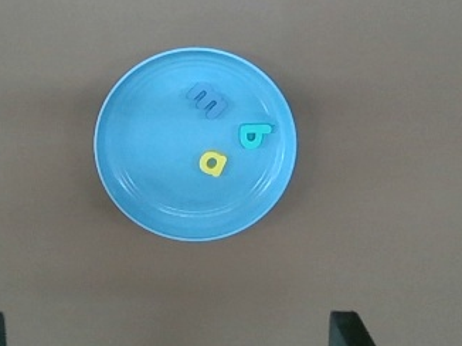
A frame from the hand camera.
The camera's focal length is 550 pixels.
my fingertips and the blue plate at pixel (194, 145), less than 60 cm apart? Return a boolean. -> true
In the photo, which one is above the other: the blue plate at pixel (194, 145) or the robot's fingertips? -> the blue plate at pixel (194, 145)
